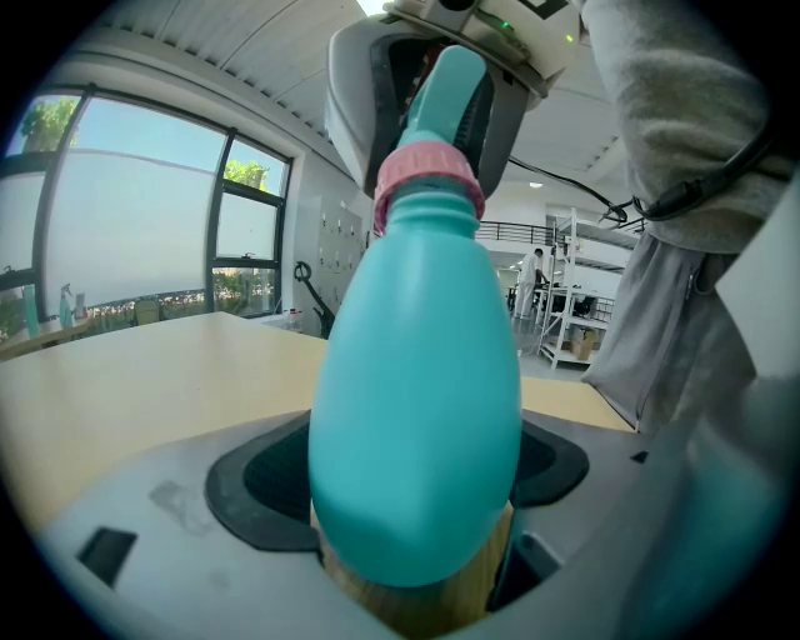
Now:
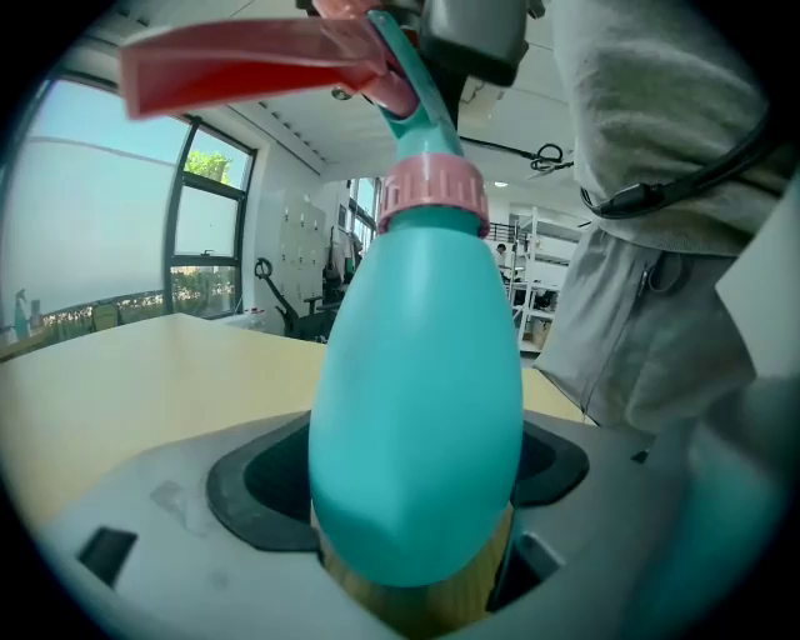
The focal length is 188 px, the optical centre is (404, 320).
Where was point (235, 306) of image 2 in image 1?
[274, 307]
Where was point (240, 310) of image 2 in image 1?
[279, 310]
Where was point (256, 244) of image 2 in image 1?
[295, 248]
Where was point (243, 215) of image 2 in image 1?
[282, 220]
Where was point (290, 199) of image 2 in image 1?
[327, 205]
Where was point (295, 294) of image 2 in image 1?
[332, 296]
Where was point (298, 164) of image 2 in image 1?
[333, 172]
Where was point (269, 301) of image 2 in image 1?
[307, 303]
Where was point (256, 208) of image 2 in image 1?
[295, 213]
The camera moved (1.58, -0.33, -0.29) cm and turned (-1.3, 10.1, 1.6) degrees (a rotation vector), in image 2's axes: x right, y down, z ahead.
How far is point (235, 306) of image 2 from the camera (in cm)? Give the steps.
Match in image 1: (274, 307)
Lens distortion: too large to triangulate
Estimated depth ≈ 205.3 cm
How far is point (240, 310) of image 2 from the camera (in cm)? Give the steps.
Match in image 1: (279, 310)
Lens distortion: too large to triangulate
Estimated depth ≈ 209.3 cm
